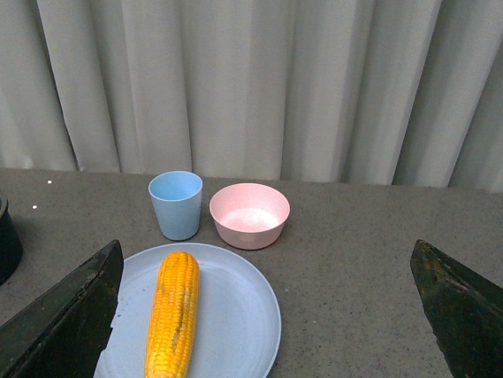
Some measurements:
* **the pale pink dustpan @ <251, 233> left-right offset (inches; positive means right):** not in this picture
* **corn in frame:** Y
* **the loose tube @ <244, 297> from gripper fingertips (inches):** not in the image
